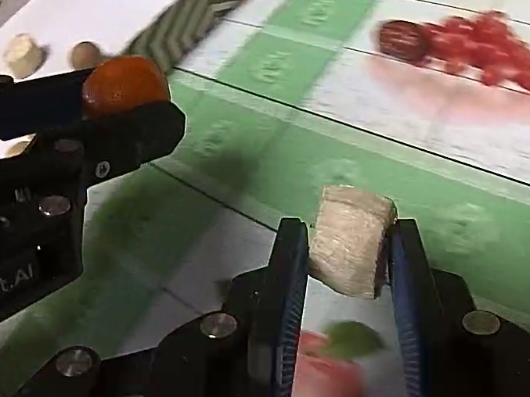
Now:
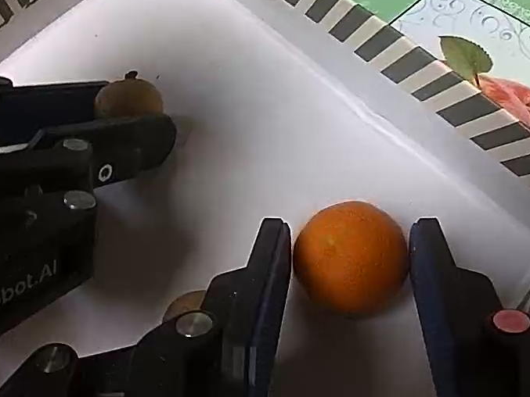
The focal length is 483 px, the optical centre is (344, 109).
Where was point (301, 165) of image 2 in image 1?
[131, 9]
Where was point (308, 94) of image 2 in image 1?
out of view
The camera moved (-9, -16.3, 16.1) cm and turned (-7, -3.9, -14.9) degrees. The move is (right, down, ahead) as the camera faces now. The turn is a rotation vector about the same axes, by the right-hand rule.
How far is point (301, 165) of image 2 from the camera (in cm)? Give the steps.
Same point in image 1: (131, 9)
Lens distortion: too large to triangulate
Depth: about 15.4 cm
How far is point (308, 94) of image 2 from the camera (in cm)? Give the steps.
Same point in image 1: out of view, so can't triangulate
Depth: about 16.9 cm
